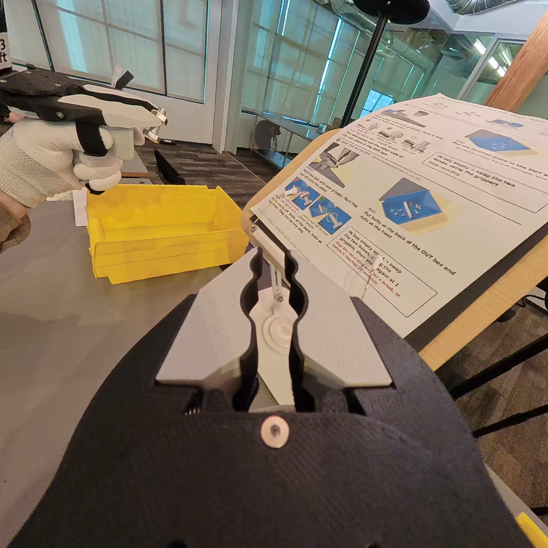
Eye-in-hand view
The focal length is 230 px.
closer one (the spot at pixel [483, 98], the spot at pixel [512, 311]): the spot at pixel [512, 311]
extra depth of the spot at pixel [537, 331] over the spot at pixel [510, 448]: 116 centimetres
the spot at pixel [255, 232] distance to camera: 33 centimetres
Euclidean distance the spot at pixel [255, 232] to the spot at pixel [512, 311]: 174 centimetres
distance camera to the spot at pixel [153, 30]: 364 centimetres
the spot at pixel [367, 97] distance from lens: 425 centimetres
